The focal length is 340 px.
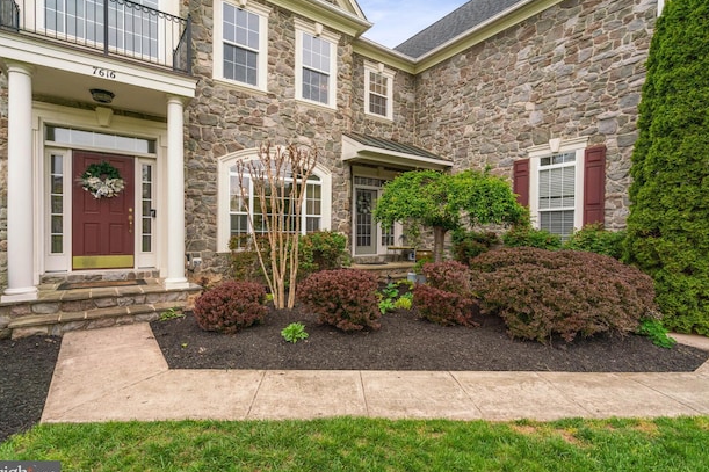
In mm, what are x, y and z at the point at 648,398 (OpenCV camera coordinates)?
(2622, 1453, 3060)

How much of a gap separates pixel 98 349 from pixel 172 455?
106 inches

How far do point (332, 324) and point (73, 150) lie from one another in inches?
216

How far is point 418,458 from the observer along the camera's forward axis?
211cm

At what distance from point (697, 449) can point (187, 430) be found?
3.44 m

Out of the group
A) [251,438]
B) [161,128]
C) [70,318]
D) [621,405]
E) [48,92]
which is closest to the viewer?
[251,438]

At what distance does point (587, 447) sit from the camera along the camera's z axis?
7.46 ft

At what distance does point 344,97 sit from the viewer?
870 cm

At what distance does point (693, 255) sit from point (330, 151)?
22.6 ft

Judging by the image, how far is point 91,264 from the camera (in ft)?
19.8

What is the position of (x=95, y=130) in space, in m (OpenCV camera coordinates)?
(-4.60, -1.88, 6.04)

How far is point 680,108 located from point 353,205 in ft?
21.7

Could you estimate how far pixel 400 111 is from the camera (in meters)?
10.9

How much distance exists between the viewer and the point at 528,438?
2.34 metres

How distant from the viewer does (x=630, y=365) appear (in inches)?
150

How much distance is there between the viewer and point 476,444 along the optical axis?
7.42 feet

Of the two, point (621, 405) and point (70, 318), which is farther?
point (70, 318)

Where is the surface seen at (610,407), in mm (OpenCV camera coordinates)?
(2151, 1443, 2870)

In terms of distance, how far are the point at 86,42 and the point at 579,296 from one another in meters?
8.33

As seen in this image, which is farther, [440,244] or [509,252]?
[440,244]

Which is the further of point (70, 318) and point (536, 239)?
point (536, 239)

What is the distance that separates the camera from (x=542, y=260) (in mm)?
4979

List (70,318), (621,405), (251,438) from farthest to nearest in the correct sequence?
(70,318) → (621,405) → (251,438)
